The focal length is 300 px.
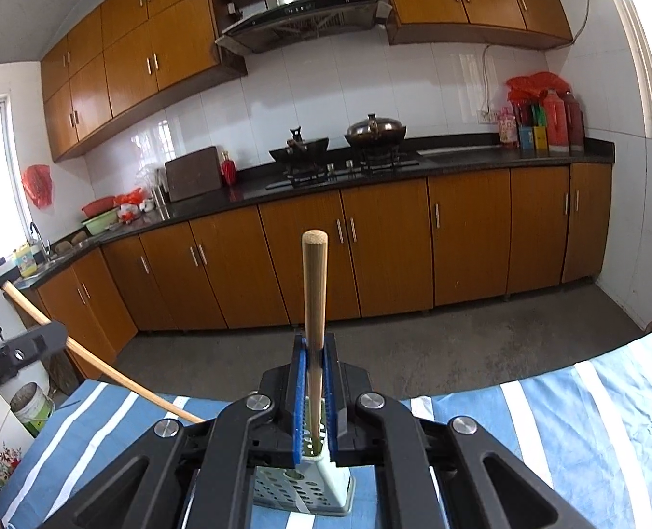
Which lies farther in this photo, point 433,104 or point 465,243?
point 433,104

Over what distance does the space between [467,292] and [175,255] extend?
1543 millimetres

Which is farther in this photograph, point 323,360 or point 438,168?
point 438,168

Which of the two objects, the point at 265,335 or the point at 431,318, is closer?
the point at 431,318

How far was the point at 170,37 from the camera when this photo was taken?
1115mm

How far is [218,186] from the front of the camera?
5.856ft

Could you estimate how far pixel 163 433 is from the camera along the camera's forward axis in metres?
0.060

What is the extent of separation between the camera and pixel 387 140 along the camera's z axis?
4.335 feet

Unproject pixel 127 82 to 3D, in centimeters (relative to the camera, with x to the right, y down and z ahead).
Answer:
(-117.2, -109.8, 123.3)

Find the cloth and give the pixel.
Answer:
(581, 428)

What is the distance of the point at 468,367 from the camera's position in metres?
1.115

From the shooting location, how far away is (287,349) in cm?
147.6

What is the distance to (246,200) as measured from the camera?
1303 millimetres

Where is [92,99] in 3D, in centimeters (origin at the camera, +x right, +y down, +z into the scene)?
(-151.6, -110.2, 126.9)

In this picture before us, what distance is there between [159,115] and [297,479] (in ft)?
7.342

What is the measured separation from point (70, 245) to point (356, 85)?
228.4cm

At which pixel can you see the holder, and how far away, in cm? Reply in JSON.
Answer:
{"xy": [304, 491], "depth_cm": 21.2}

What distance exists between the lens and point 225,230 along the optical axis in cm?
136.8

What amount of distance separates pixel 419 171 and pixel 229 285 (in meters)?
1.080
